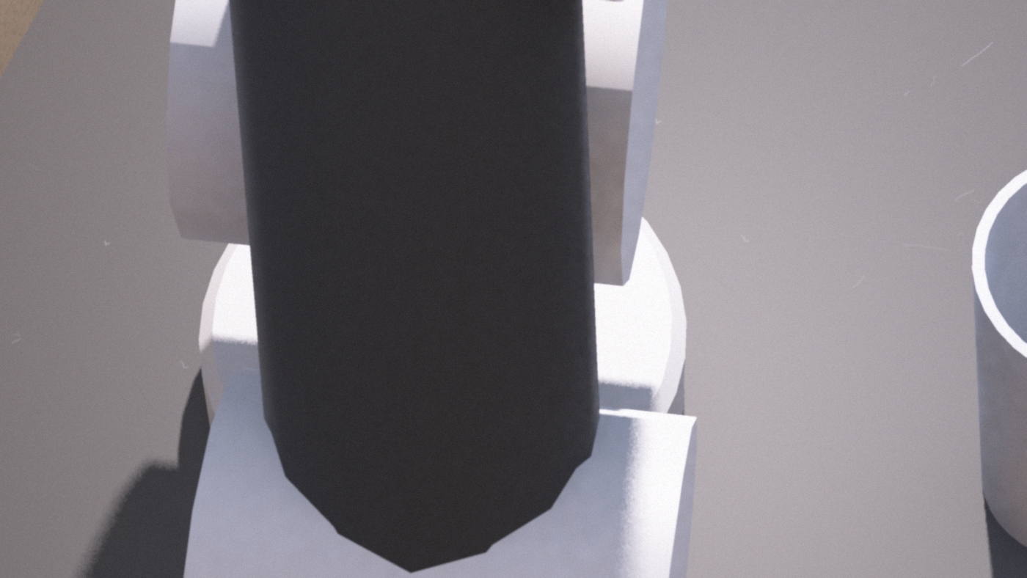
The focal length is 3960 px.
Operator: Not the pixel distance, the real one: how far is the point at (695, 254) from the point at (168, 20)?
Robot: 176mm
Operator: what is distance of the point at (228, 273) to the camera
Robot: 1079mm
Operator: Tell me how far it is between the point at (93, 566) and the point at (402, 30).
Robot: 284mm
Operator: From where the camera sits, does the point at (168, 20) lie nearer than the point at (402, 30)? Answer yes or no.
Robot: No
